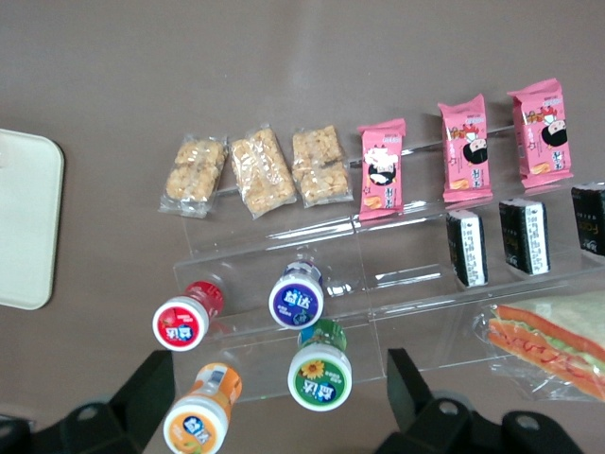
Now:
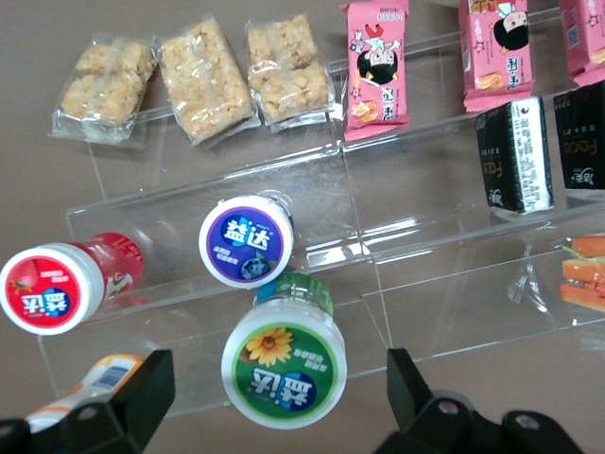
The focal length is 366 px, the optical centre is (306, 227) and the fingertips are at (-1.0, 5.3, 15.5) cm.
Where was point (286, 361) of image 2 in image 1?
[321, 377]
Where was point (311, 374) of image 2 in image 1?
[333, 384]
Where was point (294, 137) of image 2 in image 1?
[322, 210]
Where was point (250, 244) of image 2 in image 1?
[299, 305]
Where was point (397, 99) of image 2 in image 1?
[395, 195]
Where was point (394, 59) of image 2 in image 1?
[394, 169]
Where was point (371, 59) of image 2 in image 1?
[377, 168]
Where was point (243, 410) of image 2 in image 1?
[298, 400]
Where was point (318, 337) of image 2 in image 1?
[337, 366]
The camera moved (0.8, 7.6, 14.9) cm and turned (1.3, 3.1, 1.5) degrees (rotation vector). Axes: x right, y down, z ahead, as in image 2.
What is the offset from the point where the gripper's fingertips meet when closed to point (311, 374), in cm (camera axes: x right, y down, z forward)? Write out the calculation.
Match in image 1: (333, 384)
Lens distortion: small
Without the rotation = (333, 384) rotated by (-1.3, -3.1, -1.5) degrees = (318, 393)
Parallax in y = 393 − 374 = 19 px
Pixels from centre = 393 − 227 = 166 px
Depth = (focal length × move down − pixels from centre × move ahead) ÷ parallax = (366 × 7.6 − 166 × 14.9) ÷ 19 = (2781.6 − 2473.4) ÷ 19 = 308.2 ÷ 19 = 16.2 cm
Right of the camera = (x − centre x) × depth ÷ focal length = (311 − 306) × 16.2 ÷ 366 = 0.2 cm
Down from the camera = (y − centre y) × depth ÷ focal length = (374 − 227) × 16.2 ÷ 366 = 6.5 cm
From the fingertips = (right, down, depth) − fingertips = (0.2, 6.5, 16.2) − (-1.0, 5.3, 15.5) = (1.2, 1.2, 0.7) cm
Between the fingers? maybe
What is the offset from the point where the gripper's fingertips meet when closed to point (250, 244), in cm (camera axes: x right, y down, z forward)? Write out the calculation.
Match in image 1: (299, 305)
Lens distortion: small
Without the rotation = (299, 305) rotated by (-1.3, -3.1, -1.5) degrees = (281, 314)
Parallax in y = 314 − 244 = 70 px
Pixels from centre = 314 − 227 = 87 px
Depth = (focal length × move down − pixels from centre × move ahead) ÷ parallax = (366 × 7.6 − 87 × 14.9) ÷ 70 = (2781.6 − 1296.3) ÷ 70 = 1485.3 ÷ 70 = 21.2 cm
Right of the camera = (x − centre x) × depth ÷ focal length = (250 − 306) × 21.2 ÷ 366 = -3.2 cm
Down from the camera = (y − centre y) × depth ÷ focal length = (244 − 227) × 21.2 ÷ 366 = 1.0 cm
From the fingertips = (right, down, depth) − fingertips = (-3.2, 1.0, 21.2) − (-1.0, 5.3, 15.5) = (-2.2, -4.3, 5.7) cm
Between the fingers? no
